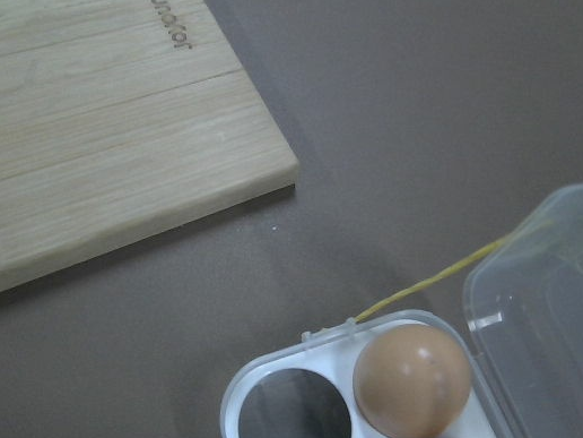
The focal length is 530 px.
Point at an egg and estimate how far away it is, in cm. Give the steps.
Pixel: (412, 376)
Edge pixels: (370, 423), (455, 338)
Apparent span = √((455 − 370)² + (423 − 338)²) = 120 px
Physical span ≈ 4.4 cm
Depth = focal length × physical span ÷ apparent span = 530 × 4.4 ÷ 120 = 19.4 cm
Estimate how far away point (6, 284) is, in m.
0.218
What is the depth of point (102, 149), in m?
0.241
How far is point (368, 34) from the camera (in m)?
0.327
